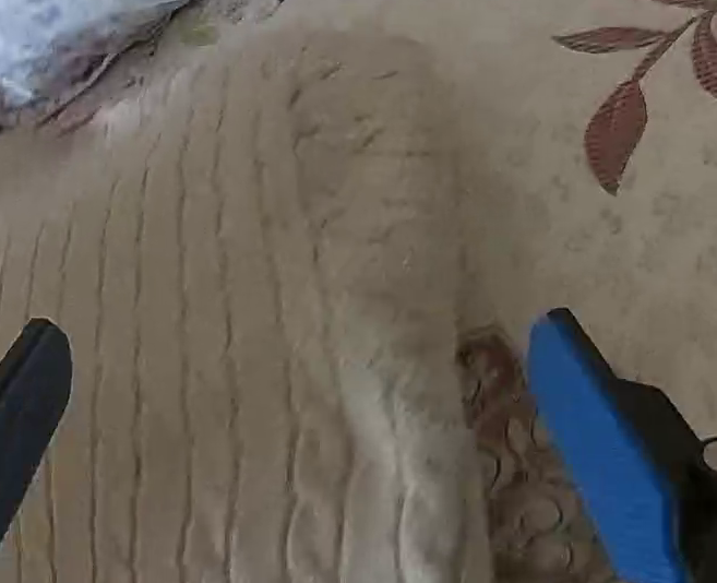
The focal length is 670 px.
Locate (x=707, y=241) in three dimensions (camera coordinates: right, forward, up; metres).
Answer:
(0.097, 0.170, 0.009)

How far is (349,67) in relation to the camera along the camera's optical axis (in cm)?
19.6

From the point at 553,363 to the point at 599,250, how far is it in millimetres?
86

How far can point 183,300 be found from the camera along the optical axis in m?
0.184

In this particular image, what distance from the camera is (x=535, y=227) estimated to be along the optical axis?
0.195 m

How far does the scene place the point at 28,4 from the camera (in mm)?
268

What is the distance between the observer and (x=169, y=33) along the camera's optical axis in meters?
0.310

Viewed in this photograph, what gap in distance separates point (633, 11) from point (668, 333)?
11.2cm

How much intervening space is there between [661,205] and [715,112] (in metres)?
0.035

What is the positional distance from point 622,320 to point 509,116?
0.079m

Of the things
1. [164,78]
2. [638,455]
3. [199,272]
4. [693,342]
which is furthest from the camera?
[164,78]

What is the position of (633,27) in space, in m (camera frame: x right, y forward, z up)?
(0.095, 0.201, 0.084)

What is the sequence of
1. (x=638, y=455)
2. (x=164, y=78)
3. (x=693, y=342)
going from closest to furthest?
(x=638, y=455) → (x=693, y=342) → (x=164, y=78)

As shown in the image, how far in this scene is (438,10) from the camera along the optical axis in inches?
9.43

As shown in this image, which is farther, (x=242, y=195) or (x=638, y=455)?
(x=242, y=195)

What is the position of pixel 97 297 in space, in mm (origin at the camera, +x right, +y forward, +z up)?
(-80, 198, -4)

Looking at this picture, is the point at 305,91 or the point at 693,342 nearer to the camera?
the point at 693,342

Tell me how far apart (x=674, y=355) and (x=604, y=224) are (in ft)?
0.146

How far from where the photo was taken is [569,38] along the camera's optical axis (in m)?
0.211

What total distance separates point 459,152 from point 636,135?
5.8 cm

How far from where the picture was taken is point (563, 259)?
18.8 cm

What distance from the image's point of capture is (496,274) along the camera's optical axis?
195mm

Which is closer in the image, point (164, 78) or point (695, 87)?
point (695, 87)
